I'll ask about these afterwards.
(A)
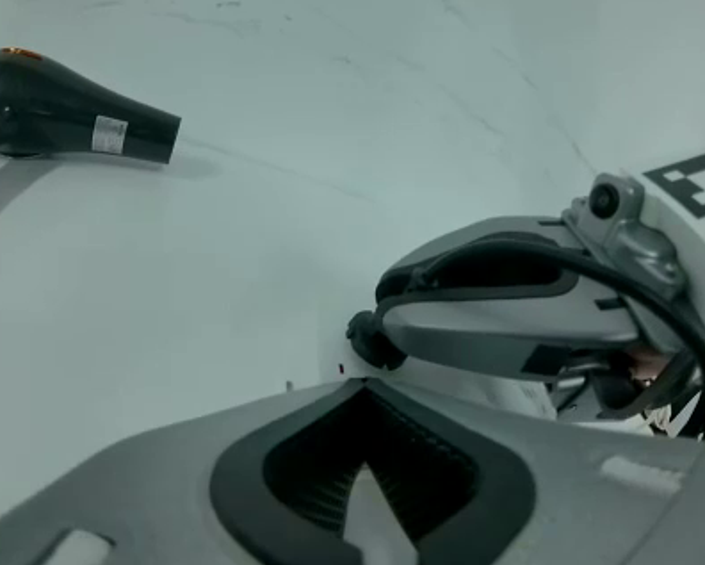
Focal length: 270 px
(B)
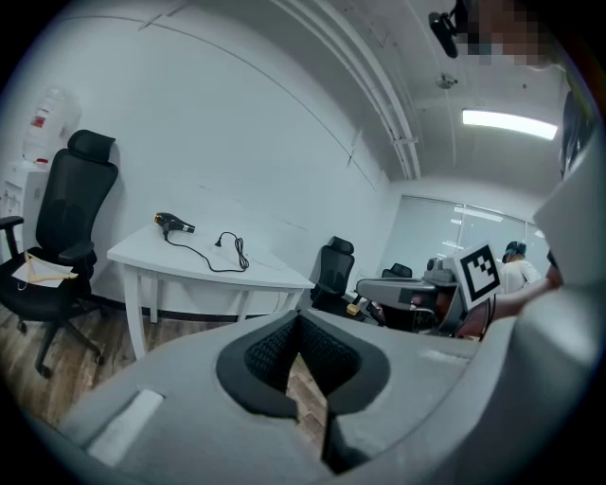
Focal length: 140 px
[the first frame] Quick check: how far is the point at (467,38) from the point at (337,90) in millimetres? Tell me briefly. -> Somewhere around 208 mm.
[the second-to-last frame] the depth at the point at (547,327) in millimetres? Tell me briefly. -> Roughly 81 mm from the viewpoint.
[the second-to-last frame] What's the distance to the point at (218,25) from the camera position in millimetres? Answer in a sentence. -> The point at (218,25) sits about 205 mm away.
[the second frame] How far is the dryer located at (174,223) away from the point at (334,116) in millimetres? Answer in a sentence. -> It comes to 1838 mm.
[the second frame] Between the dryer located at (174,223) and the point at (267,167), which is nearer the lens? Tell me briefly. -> Going with the dryer located at (174,223).
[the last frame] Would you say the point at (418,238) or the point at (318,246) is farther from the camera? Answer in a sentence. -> The point at (418,238) is the farther one.
